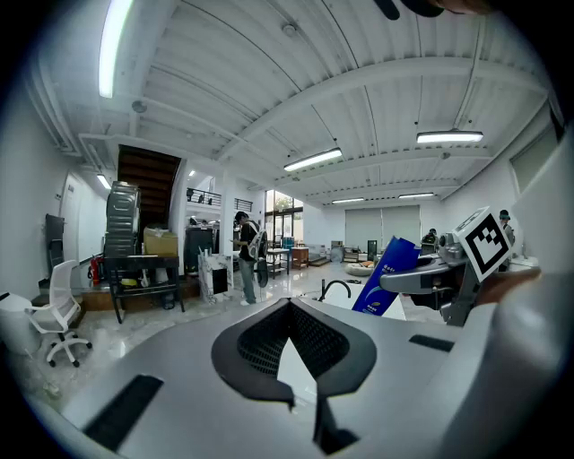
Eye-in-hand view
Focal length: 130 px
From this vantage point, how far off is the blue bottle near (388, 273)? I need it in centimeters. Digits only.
17.4
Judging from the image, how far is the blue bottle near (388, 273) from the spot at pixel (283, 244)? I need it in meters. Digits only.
5.621
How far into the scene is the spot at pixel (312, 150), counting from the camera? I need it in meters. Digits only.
2.468
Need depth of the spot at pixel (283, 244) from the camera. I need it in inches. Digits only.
226.9
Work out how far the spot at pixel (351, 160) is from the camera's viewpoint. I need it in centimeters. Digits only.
267.3
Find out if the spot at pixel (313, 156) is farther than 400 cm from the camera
No.
